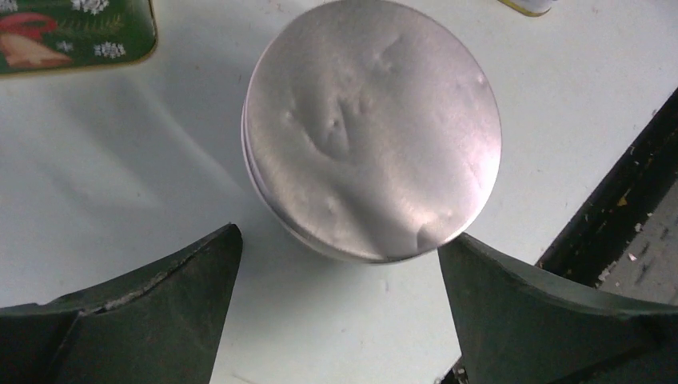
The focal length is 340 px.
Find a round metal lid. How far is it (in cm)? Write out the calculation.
Location: (372, 130)
Endpoints: (243, 131), (500, 131)
Size in pixels = 500 - 243 = 257 px
Physical size: about 7.9 cm
Depth = focal length * physical size / size in pixels = 340 * 7.9 / 257 = 10.5 cm
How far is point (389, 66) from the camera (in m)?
0.10
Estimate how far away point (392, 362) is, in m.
0.16
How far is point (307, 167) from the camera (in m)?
0.10
